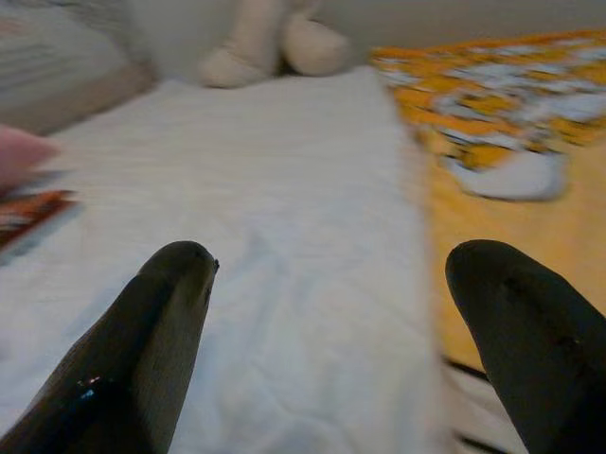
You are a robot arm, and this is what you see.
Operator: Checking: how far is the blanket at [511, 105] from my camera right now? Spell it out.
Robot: sixty-one centimetres
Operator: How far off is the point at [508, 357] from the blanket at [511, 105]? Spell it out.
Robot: sixty-five centimetres
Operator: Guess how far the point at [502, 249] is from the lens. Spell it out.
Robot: nine centimetres
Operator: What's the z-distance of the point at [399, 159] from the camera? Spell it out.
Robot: fifty-two centimetres
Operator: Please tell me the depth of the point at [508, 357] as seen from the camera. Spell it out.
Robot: eight centimetres
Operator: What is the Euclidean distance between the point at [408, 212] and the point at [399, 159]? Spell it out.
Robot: fourteen centimetres
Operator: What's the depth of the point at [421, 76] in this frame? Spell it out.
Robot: eighty-nine centimetres
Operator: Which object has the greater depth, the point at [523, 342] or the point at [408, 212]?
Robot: the point at [408, 212]
